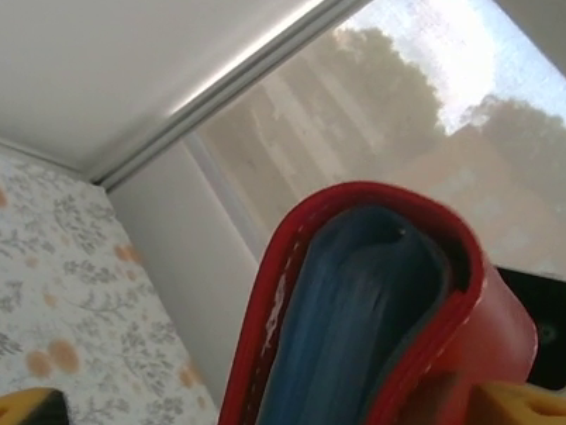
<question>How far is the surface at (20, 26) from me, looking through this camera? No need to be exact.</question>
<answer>~606 mm</answer>
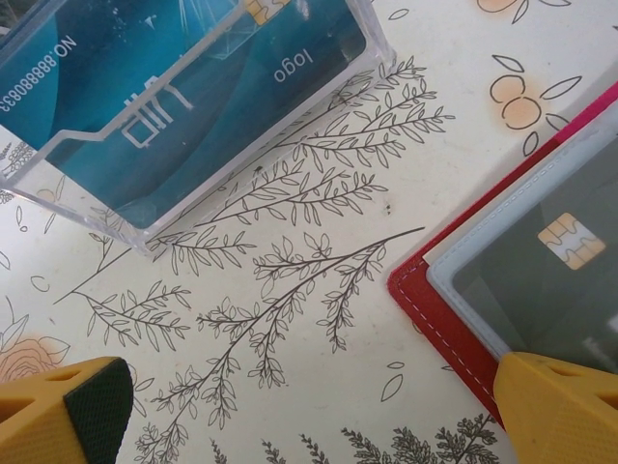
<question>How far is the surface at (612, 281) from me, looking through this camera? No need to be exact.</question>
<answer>~84 mm</answer>
